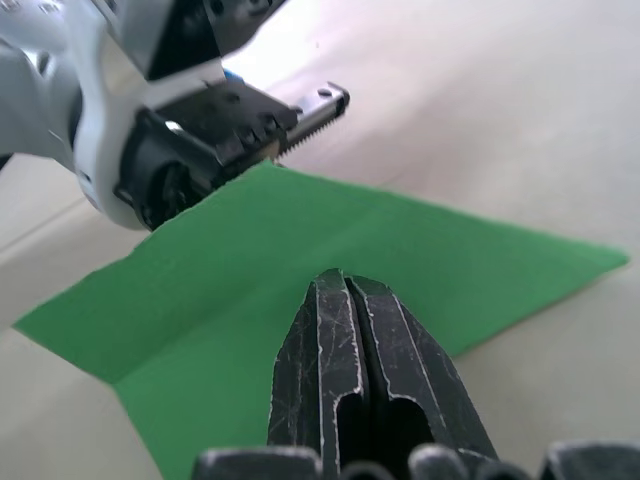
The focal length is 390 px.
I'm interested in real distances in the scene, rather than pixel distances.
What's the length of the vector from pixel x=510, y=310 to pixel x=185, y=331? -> 3.7 inches
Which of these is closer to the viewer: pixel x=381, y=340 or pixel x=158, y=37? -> pixel x=381, y=340
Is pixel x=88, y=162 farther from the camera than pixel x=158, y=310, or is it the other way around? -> pixel x=88, y=162
